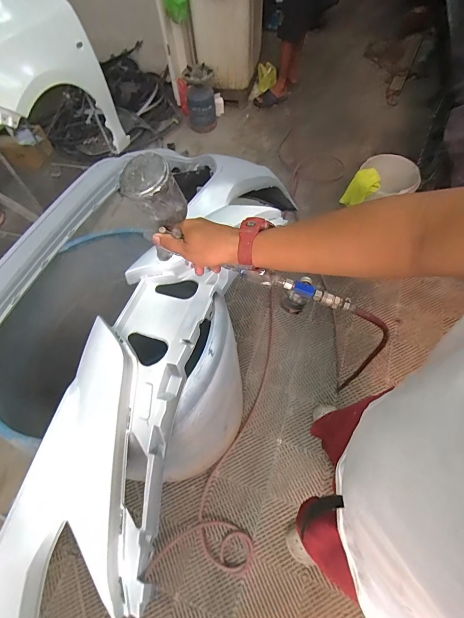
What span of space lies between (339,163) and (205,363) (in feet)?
6.812

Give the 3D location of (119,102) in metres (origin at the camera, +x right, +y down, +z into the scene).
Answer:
(-0.791, -1.454, 2.329)

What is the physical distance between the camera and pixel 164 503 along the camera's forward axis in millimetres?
1273

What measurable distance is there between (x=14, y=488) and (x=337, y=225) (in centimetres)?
183.3

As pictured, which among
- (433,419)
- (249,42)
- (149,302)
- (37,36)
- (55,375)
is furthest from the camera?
(249,42)

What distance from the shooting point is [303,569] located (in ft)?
3.763

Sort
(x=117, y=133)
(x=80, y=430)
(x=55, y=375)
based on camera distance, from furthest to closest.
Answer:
(x=117, y=133)
(x=55, y=375)
(x=80, y=430)

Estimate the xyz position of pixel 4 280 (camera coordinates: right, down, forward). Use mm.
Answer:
(-541, -68, 786)

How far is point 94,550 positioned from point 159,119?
2.693 meters

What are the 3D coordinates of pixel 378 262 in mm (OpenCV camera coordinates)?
(171, -54, 385)

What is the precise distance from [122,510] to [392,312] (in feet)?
4.602

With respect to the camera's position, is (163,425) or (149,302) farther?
(149,302)

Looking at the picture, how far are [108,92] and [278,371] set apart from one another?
5.506 feet

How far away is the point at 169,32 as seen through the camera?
84.98 inches

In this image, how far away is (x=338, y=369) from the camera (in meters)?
1.499

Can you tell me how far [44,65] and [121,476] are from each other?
1899 millimetres

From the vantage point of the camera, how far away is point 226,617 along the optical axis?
3.617 feet

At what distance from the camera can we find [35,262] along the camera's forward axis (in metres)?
0.812

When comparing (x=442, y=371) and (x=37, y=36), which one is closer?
(x=442, y=371)

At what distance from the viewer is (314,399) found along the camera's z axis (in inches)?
56.99

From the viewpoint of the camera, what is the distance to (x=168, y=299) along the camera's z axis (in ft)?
2.351

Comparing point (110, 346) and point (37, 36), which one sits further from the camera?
point (37, 36)

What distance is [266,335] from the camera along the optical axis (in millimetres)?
1611
